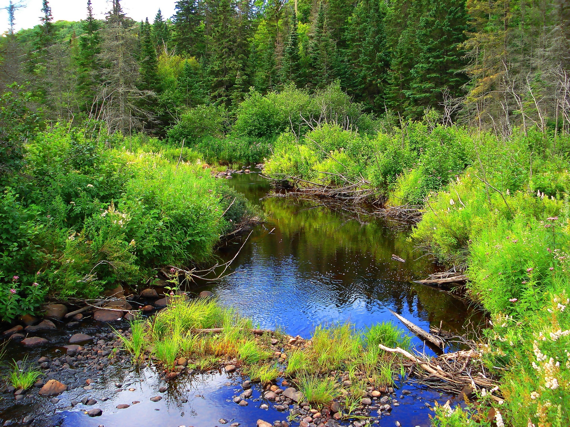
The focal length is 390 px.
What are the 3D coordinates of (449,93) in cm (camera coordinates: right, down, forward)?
(1726, -1263, 4106)

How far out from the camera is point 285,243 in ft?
42.7

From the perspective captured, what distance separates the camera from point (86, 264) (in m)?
7.20

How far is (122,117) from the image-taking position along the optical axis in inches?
1249

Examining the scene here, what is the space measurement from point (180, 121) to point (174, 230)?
31722 millimetres

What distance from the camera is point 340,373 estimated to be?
5645 mm

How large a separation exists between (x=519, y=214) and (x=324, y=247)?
618cm

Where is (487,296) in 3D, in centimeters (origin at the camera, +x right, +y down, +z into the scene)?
(361, 149, 698)

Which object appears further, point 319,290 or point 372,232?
point 372,232

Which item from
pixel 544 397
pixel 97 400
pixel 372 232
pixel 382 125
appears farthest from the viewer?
pixel 382 125

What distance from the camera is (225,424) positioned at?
15.3ft

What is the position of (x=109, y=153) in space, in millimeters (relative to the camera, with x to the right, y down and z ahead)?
(-4417, -1499, 9828)

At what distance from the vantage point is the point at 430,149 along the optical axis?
14281mm

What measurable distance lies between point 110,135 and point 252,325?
364 inches

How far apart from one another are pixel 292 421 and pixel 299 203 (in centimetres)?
1567

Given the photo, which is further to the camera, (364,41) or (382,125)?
(364,41)

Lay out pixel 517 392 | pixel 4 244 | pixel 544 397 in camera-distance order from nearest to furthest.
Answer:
pixel 544 397
pixel 517 392
pixel 4 244

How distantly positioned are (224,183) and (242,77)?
4130cm

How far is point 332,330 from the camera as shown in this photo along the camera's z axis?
22.4 ft

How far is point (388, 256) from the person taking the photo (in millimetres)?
11578

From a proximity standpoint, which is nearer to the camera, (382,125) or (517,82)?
(382,125)

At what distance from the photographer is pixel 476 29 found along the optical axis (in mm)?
44281

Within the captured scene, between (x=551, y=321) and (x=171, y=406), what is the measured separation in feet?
15.0
